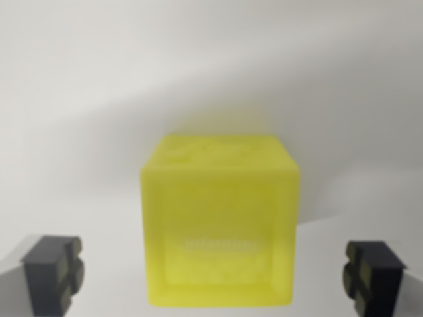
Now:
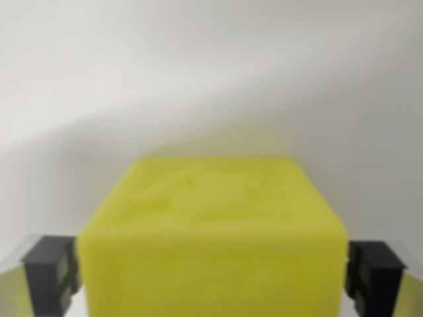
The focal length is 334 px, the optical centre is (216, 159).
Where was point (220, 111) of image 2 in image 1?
[223, 102]
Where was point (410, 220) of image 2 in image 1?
[360, 183]
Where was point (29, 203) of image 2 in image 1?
[84, 168]
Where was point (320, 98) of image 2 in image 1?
[294, 93]
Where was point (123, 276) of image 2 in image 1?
[165, 195]
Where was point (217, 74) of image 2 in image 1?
[221, 76]
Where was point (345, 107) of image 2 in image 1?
[311, 100]
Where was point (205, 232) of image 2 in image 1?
[214, 170]
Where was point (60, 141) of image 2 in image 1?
[109, 122]
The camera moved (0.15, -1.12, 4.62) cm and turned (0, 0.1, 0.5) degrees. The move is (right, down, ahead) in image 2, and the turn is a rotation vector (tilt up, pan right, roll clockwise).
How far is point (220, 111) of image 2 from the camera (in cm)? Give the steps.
Match in image 1: (223, 102)
Lens distortion: small
Without the rotation = (223, 102) rotated by (0, -0.1, -0.5) degrees = (222, 102)
Disparity in y = 102 − 111 = -9 px, too small to triangulate
Depth by eye ≈ 11.2 cm
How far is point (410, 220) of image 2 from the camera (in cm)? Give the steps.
Match in image 1: (360, 183)
Lens distortion: small
Without the rotation = (360, 183) rotated by (0, -0.1, -0.5) degrees = (360, 182)
Disparity in x = 360 − 410 = -50 px
Pixels from centre = 360 − 216 = 144 px
Depth = (focal length × move right − pixels from centre × move ahead) ÷ disparity = (334 × 0.15 − 144 × 4.62) ÷ (-50) = (50.1 − 665.28) ÷ (-50) = -615.18 ÷ (-50) = 12.3 cm
